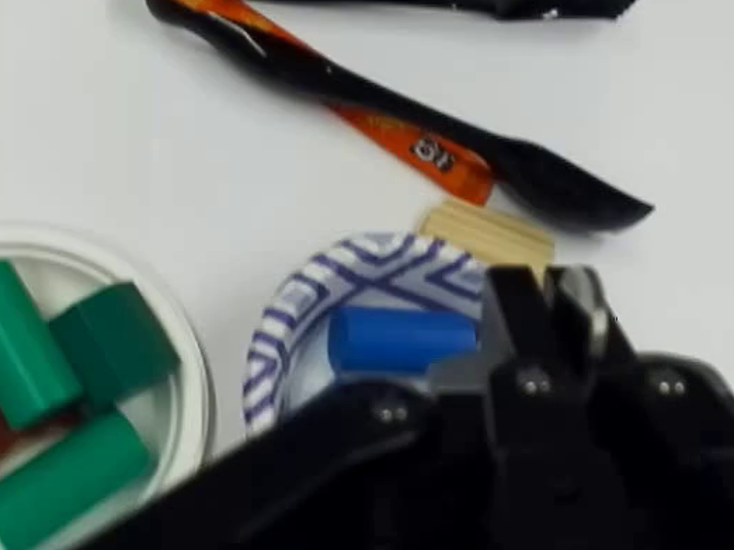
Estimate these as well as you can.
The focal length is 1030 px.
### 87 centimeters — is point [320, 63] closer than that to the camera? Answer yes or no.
yes

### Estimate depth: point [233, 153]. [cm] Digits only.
49.3

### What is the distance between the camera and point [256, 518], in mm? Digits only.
101

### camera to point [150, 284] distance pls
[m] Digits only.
0.438

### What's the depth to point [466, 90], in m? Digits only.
0.556

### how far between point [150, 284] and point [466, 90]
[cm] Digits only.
21.5

